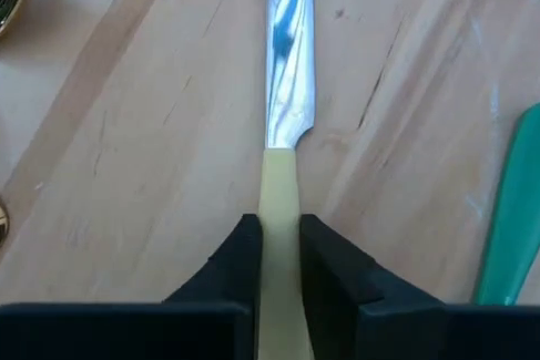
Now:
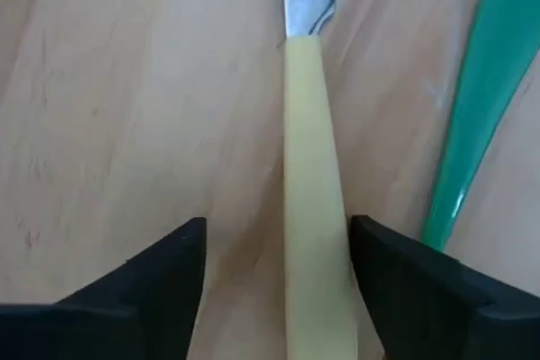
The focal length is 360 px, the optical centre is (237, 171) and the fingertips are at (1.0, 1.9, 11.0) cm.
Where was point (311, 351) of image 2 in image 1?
out of view
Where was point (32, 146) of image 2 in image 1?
[78, 212]
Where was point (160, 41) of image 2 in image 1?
[211, 131]
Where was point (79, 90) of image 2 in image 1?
[130, 166]
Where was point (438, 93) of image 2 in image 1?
[478, 207]
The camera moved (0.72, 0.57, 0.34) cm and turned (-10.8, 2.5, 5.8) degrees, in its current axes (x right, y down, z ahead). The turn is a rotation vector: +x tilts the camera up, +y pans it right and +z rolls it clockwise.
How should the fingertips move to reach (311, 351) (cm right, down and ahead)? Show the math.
Same point in image 1: out of view, so can't triangulate
Estimated depth ≈ 9.2 cm
Right of the camera = (x - centre x) × depth / focal length = (311 - 237) × 9.2 / 360 = 1.9 cm
Down from the camera = (y - centre y) × depth / focal length = (351 - 171) × 9.2 / 360 = 4.6 cm
Offset = (right, down, depth) - fingertips = (1.9, 4.6, 9.2) - (1.0, 1.9, 11.0) = (0.9, 2.7, -1.8) cm
Would the fingertips close on that exact spot? no
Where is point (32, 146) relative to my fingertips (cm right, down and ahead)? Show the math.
Same point in image 1: (78, 212)
Lens distortion: small
With the camera's turn undone = (78, 212) rotated by (10.8, -2.5, -5.8) degrees = (62, 161)
Parallax in x = 62 - 32 = 30 px
Pixels from centre = 62 - 237 = -175 px
Depth = (focal length × move right - pixels from centre × move ahead) / parallax = (360 × 0.72 - (-175) × 0.34) / 30 = (259.2 - (-59.5)) / 30 = 318.7 / 30 = 10.6 cm
Right of the camera = (x - centre x) × depth / focal length = (32 - 237) × 10.6 / 360 = -6.0 cm
Down from the camera = (y - centre y) × depth / focal length = (146 - 171) × 10.6 / 360 = -0.7 cm
Offset = (right, down, depth) - fingertips = (-6.0, -0.7, 10.6) - (1.0, 1.9, 11.0) = (-7.0, -2.6, -0.4) cm
Would the fingertips close on that exact spot? no
